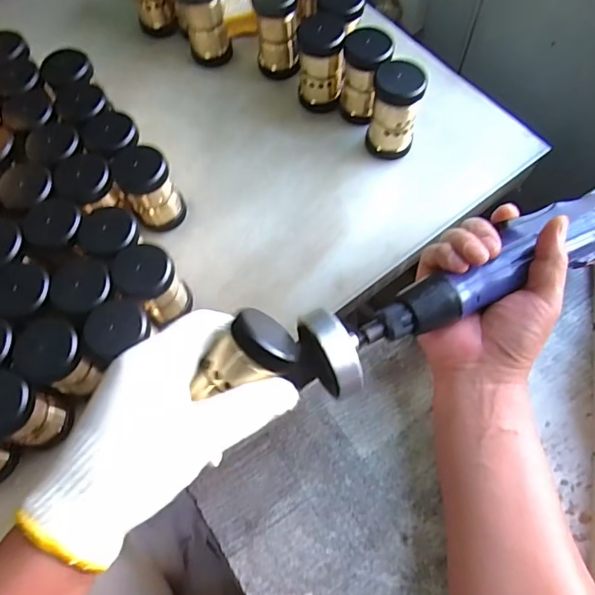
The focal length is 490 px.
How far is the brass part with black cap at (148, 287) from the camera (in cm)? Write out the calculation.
Endpoints: (128, 247), (171, 322)
Actual size ≈ 7.0 cm
Size in pixels = √((171 - 128)² + (322 - 247)²) = 86 px
Distance = focal length · actual size / size in pixels = 490 · 7.0 / 86 = 39.9 cm
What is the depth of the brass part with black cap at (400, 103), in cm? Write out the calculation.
Endpoints: (406, 60), (379, 158)
Actual size ≈ 9.5 cm
Size in pixels = √((406 - 379)² + (158 - 60)²) = 102 px
Distance = focal length · actual size / size in pixels = 490 · 9.5 / 102 = 45.6 cm
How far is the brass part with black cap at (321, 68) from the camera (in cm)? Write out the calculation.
Endpoints: (321, 12), (321, 111)
Actual size ≈ 9.9 cm
Size in pixels = 111 - 12 = 99 px
Distance = focal length · actual size / size in pixels = 490 · 9.9 / 99 = 49.0 cm
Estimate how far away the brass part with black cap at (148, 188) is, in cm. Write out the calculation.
Endpoints: (127, 148), (173, 228)
Actual size ≈ 8.3 cm
Size in pixels = √((173 - 127)² + (228 - 148)²) = 92 px
Distance = focal length · actual size / size in pixels = 490 · 8.3 / 92 = 44.2 cm
